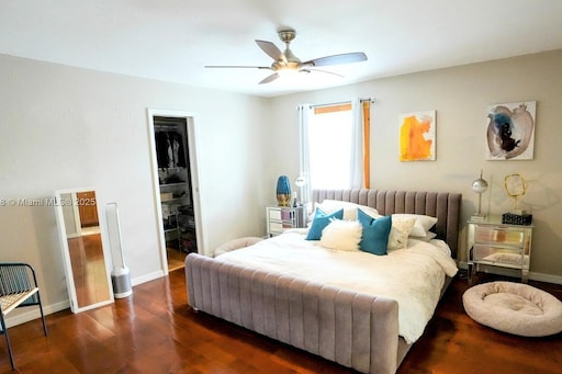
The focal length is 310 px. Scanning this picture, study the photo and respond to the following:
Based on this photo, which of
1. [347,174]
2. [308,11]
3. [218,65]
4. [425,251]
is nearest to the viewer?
[308,11]

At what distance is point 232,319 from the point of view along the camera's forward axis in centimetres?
272

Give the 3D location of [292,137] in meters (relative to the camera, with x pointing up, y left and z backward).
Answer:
(0.80, -0.21, -5.13)

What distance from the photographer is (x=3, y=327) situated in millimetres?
2355

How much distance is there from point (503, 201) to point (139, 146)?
4336 millimetres

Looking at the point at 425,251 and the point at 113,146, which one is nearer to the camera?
the point at 425,251

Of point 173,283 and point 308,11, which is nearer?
point 308,11

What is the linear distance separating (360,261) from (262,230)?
291 cm

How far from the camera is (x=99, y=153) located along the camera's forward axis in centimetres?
360

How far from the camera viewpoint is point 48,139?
327 centimetres

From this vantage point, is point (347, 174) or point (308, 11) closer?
point (308, 11)

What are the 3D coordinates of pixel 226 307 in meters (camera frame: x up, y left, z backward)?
(-1.08, 0.47, -2.74)

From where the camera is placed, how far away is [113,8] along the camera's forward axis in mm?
2210

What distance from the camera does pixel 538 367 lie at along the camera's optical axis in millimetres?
1916

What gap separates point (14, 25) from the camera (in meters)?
2.44

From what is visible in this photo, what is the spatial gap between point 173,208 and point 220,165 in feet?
4.67

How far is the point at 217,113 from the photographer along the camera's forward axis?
4.68 m

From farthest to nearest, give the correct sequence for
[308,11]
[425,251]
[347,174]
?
[347,174], [425,251], [308,11]

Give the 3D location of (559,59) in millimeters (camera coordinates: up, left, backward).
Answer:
(1281, -2808, -2936)

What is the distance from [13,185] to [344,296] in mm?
3163

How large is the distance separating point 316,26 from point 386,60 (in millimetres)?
1216

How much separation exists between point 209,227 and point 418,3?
372 centimetres

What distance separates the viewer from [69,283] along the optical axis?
3239 millimetres
